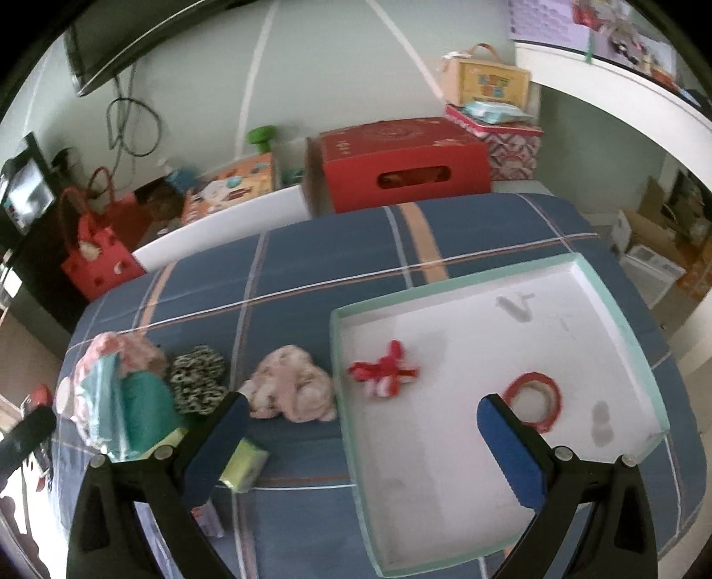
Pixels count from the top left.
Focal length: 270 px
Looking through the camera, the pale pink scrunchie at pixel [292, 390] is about 21.8 centimetres away.
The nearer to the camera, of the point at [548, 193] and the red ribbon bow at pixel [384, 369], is the red ribbon bow at pixel [384, 369].
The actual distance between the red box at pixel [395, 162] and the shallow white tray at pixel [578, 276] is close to 37.0 centimetres.
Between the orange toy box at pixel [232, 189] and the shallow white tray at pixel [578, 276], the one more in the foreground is the shallow white tray.
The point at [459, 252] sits 31.8 centimetres from the camera.
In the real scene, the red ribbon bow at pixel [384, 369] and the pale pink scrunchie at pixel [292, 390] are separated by 7.9 centimetres, point to point.
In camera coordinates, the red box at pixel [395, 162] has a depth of 45.4 centimetres.
